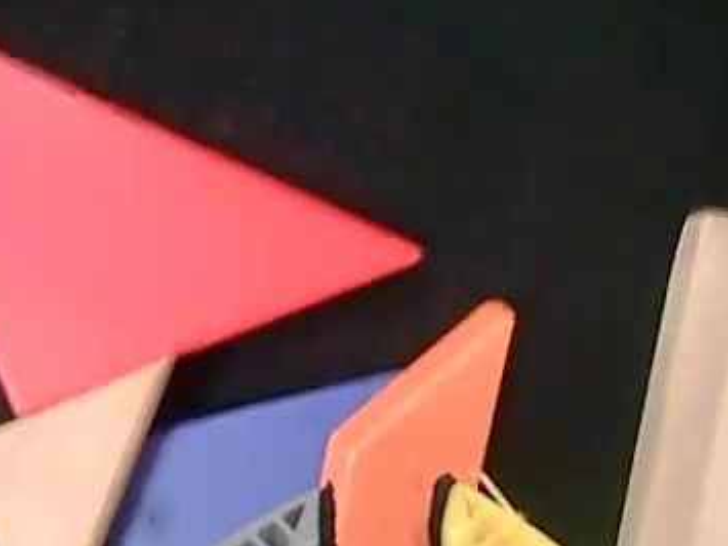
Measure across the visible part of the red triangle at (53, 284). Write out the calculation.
Real size ≈ 4.6 cm
Opposite edges: (5, 391), (133, 113)
Apparent size = √((133 - 5)² + (391 - 113)²) = 306 px
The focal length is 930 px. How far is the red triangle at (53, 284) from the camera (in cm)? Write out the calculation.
Distance = focal length · real size / apparent size = 930 · 4.6 / 306 = 14.0 cm
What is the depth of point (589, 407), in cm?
15.7
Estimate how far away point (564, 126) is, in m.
0.153
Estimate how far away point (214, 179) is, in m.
0.140
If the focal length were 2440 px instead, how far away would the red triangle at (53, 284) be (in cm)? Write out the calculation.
Distance = focal length · real size / apparent size = 2440 · 4.6 / 306 = 36.7 cm
